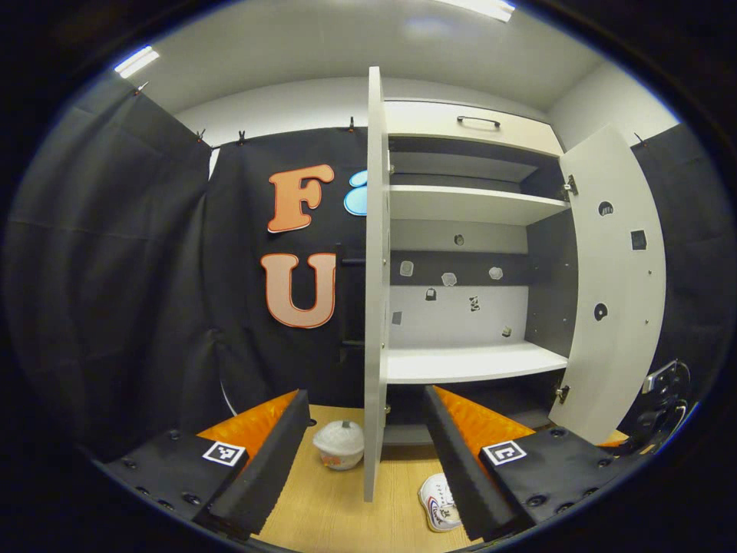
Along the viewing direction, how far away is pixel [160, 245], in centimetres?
approx. 77.6 centimetres
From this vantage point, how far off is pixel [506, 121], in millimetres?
approx. 487 millimetres
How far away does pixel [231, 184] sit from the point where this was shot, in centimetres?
approx. 101.7 centimetres
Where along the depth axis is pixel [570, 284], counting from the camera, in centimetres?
approx. 47.2 centimetres
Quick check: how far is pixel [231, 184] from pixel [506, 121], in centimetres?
approx. 120.6 centimetres
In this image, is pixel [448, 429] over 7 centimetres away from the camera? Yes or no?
yes
